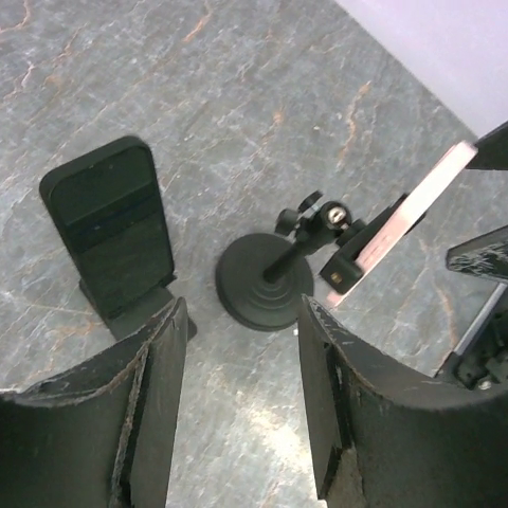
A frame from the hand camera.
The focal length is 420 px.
1. Compared with the jaws, is the phone stand at pixel (101, 198) on the left or the right?
left
2. Distance of the round-based stand at pixel (266, 306) from the lens? In centimetres, please. Leave out the unit.
44.1
3. Given the gripper's current pointing direction, how far ahead of the fingertips is the phone stand at pixel (101, 198)? In centimetres, please. Leave out the unit.
11.8
4. Should the end effector go left or right so it's aligned with the round-based stand at pixel (266, 306)?
right
